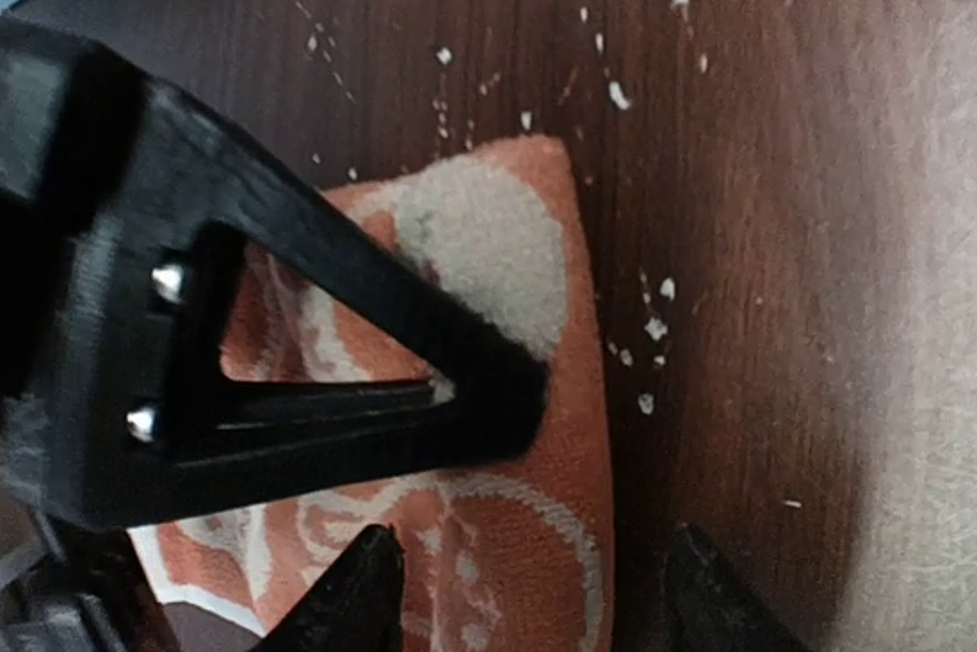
What horizontal-and-vertical displacement aligns the gripper with the orange towel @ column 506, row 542? Reply in plain English.
=> That's 0.004 metres to the left and 0.003 metres up.
